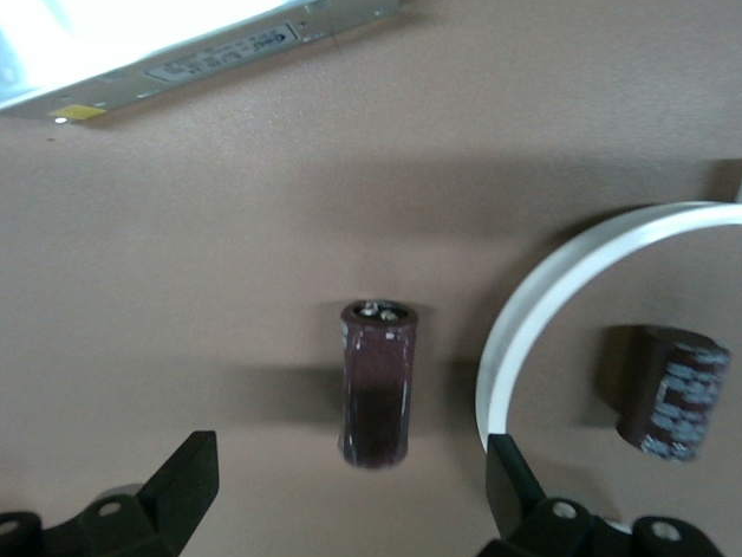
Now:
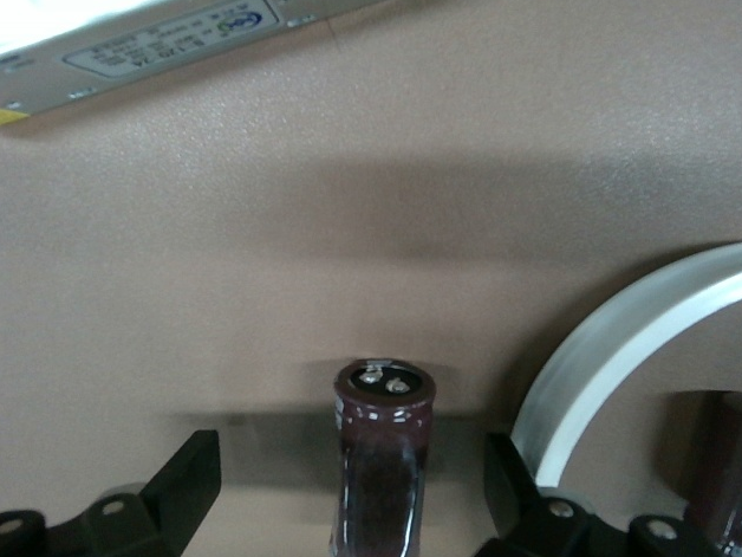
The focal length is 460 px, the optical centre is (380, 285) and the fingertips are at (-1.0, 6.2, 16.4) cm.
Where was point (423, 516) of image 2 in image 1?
[410, 426]
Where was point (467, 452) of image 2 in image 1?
[443, 377]
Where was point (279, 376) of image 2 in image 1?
[296, 316]
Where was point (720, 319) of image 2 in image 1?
[642, 265]
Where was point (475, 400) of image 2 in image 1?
[449, 333]
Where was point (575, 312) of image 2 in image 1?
[529, 260]
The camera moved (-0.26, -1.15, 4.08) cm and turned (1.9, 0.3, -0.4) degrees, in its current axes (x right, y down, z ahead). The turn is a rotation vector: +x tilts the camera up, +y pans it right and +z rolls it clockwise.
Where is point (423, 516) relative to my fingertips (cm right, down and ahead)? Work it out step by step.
Same point in image 1: (410, 426)
Lens distortion: small
With the camera's turn undone = (410, 426) rotated by (-1.9, -0.3, 0.4) degrees = (407, 443)
Shift in y = 443 − 516 = -73 px
Pixels from centre = 443 − 285 = 158 px
Depth = (focal length × move down − pixels from centre × move ahead) ÷ shift = (460 × (-1.15) − 158 × 4.08) ÷ (-73) = (-529 − 644.64) ÷ (-73) = -1173.64 ÷ (-73) = 16.1 cm
Right of the camera = (x − centre x) × depth ÷ focal length = (423 − 380) × 16.1 ÷ 460 = 1.5 cm
Down from the camera = (y − centre y) × depth ÷ focal length = (516 − 285) × 16.1 ÷ 460 = 8.1 cm
Offset = (right, down, depth) − fingertips = (1.5, 8.1, 16.1) − (-1.0, 6.2, 16.4) = (2.5, 1.9, -0.3) cm
Between the fingers? no
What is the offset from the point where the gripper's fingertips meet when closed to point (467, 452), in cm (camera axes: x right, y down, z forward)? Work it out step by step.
Same point in image 1: (443, 377)
Lens distortion: small
With the camera's turn undone = (443, 377) rotated by (-1.9, -0.3, 0.4) degrees = (440, 393)
Shift in y = 393 − 452 = -59 px
Pixels from centre = 393 − 285 = 108 px
Depth = (focal length × move down − pixels from centre × move ahead) ÷ shift = (460 × (-1.15) − 108 × 4.08) ÷ (-59) = (-529 − 440.64) ÷ (-59) = -969.64 ÷ (-59) = 16.4 cm
Right of the camera = (x − centre x) × depth ÷ focal length = (467 − 380) × 16.4 ÷ 460 = 3.1 cm
Down from the camera = (y − centre y) × depth ÷ focal length = (452 − 285) × 16.4 ÷ 460 = 6.0 cm
Offset = (right, down, depth) − fingertips = (3.1, 6.0, 16.4) − (-1.0, 6.2, 16.4) = (4.1, -0.2, 0.0) cm
Between the fingers? maybe
